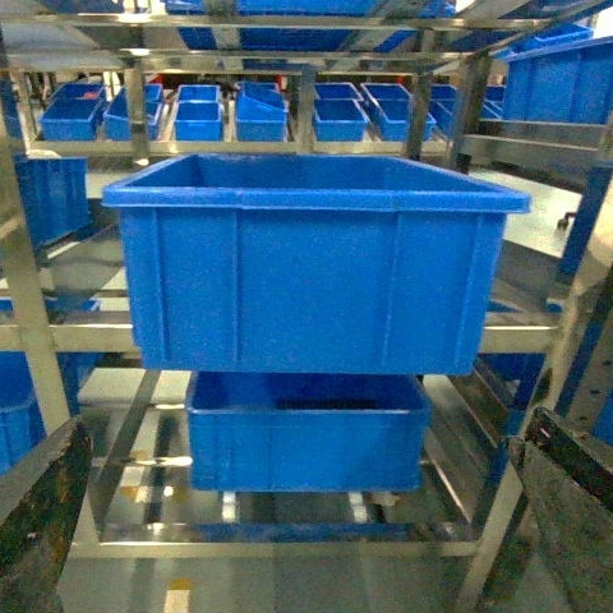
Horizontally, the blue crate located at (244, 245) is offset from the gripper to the left.
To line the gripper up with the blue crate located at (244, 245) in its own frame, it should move 0.02 metres to the left and 0.10 metres down.
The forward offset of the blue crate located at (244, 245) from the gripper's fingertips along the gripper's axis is 0.33 metres.
